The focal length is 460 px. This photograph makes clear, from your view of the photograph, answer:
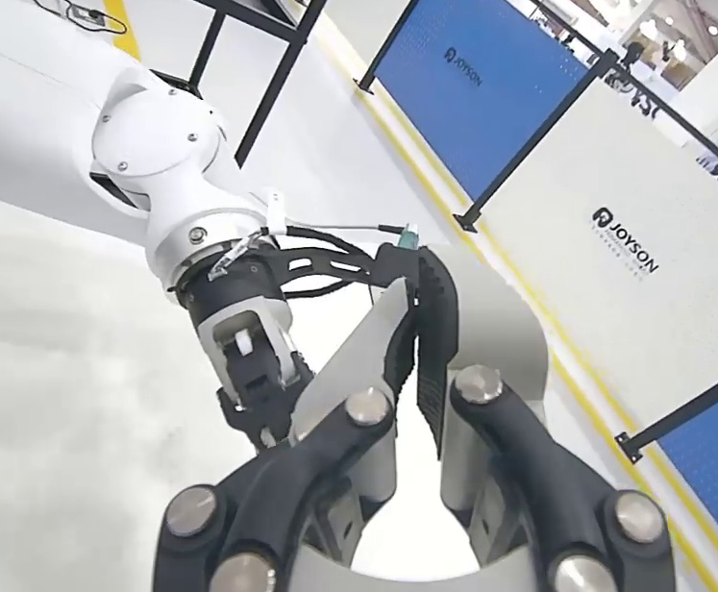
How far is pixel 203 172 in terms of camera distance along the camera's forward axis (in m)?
0.30

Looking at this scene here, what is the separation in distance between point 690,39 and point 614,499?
622.7 centimetres

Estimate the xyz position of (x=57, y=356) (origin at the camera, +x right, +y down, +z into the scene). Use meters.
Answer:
(-0.234, 0.044, 0.407)

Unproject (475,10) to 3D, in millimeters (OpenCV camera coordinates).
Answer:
(479, -1236, 1839)

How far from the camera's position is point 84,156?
28.7 centimetres

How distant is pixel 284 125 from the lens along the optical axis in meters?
1.78

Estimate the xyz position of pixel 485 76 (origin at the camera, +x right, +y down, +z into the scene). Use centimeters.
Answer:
(51.5, -92.7, 183.3)

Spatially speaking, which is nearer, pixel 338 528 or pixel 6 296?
pixel 338 528

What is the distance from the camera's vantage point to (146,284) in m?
0.49

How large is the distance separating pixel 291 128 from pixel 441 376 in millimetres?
1841

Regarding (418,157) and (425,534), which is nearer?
(425,534)

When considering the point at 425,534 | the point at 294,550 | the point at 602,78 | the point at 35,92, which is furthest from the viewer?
the point at 602,78

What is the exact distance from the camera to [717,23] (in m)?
4.27

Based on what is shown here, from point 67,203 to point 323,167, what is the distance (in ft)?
4.95

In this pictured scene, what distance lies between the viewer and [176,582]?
71 millimetres

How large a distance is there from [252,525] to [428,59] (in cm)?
226.5

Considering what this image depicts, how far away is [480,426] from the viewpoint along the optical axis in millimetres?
81

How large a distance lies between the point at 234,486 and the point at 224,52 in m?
2.13

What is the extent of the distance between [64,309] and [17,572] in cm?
19.4

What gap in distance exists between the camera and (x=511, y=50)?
1.75 m

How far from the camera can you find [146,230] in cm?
31.5

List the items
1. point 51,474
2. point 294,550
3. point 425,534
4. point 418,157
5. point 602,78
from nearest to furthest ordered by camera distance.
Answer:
point 294,550
point 51,474
point 425,534
point 602,78
point 418,157

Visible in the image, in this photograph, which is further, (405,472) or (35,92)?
(405,472)
